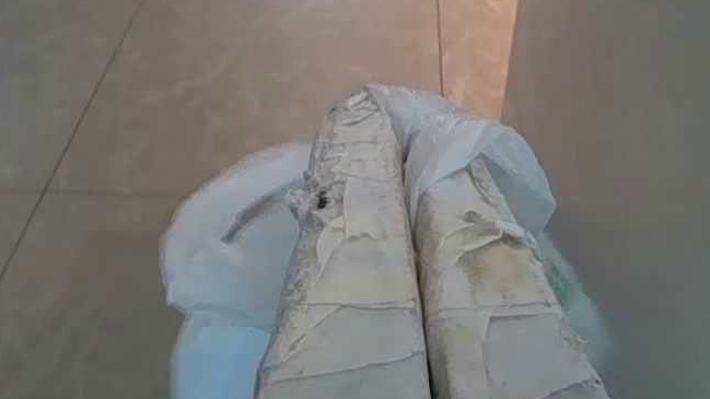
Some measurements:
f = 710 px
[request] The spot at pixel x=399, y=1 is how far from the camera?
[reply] From the look of it, the spot at pixel x=399, y=1 is 1423 mm from the camera.
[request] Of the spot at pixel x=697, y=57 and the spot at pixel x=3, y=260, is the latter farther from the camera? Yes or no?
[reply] Yes.
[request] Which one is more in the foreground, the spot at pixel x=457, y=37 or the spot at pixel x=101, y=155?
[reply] Of the spot at pixel x=101, y=155 and the spot at pixel x=457, y=37, the one nearer the lens is the spot at pixel x=101, y=155.
